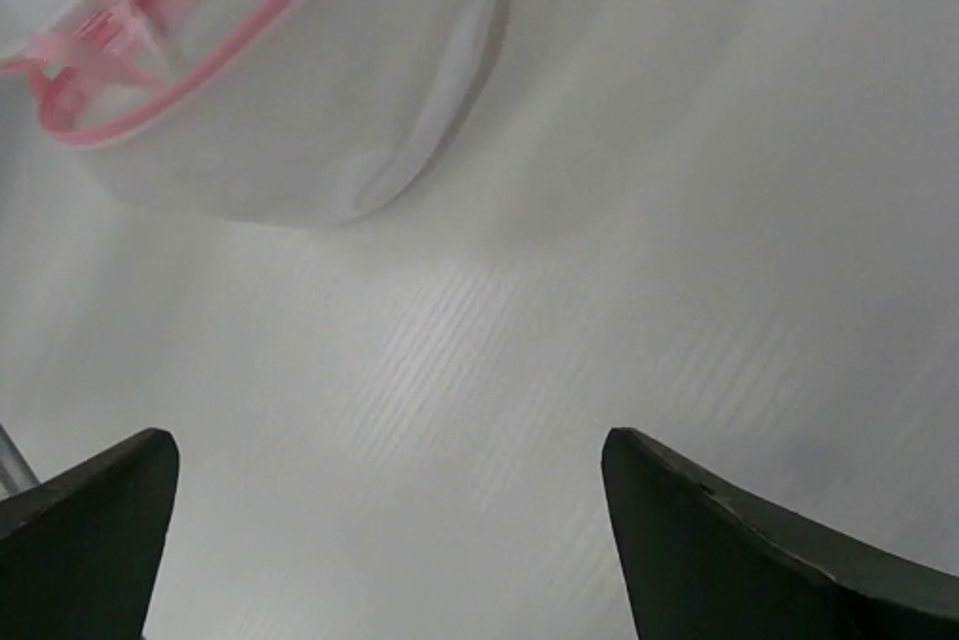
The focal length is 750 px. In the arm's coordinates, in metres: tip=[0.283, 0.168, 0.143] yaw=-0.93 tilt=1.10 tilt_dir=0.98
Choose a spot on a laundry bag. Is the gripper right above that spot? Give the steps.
Laundry bag: at (264, 59)
Spot straight below the gripper: (596, 445)
Offset right in the picture ≈ -0.059 m
Offset up in the picture ≈ 0.110 m
Picture right, in the arm's axes = (cos(yaw), sin(yaw)) = (cos(-0.93), sin(-0.93)) = (0.598, -0.802)
Picture up, in the arm's axes = (-sin(yaw), cos(yaw)) = (0.802, 0.598)
Move = offset right · picture right + offset up · picture up = -0.059 · (0.598, -0.802) + 0.110 · (0.802, 0.598) = (0.053, 0.113) m
Goal = tip + move = (0.283, 0.168) + (0.053, 0.113) = (0.336, 0.281) m
Distance to move = √(0.053² + 0.113²) = 0.125 m
Lined up (within 0.02 m)? 0.125 ≥ 0.02, so no
